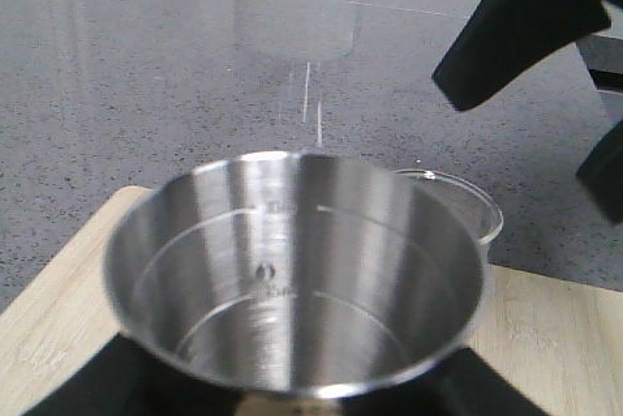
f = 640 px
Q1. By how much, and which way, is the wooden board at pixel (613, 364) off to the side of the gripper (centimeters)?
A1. Estimate: 13.3 cm to the right.

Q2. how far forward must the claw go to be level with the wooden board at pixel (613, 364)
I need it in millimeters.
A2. About 113 mm.

